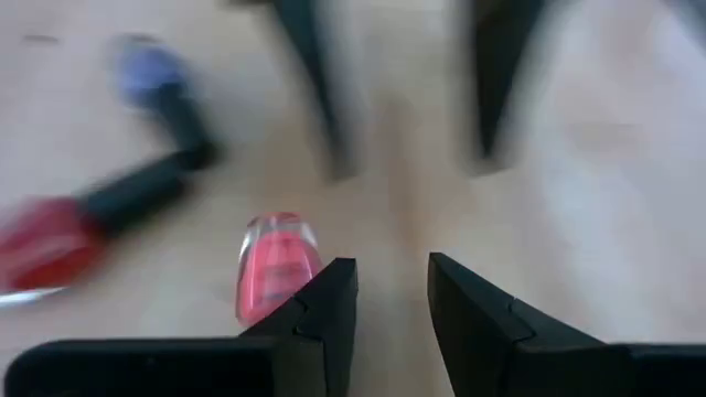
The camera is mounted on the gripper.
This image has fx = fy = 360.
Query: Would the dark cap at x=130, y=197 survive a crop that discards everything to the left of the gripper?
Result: no
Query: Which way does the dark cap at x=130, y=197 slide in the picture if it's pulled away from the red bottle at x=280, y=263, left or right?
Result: left
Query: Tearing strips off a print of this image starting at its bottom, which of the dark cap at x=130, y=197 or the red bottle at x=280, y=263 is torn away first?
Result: the red bottle
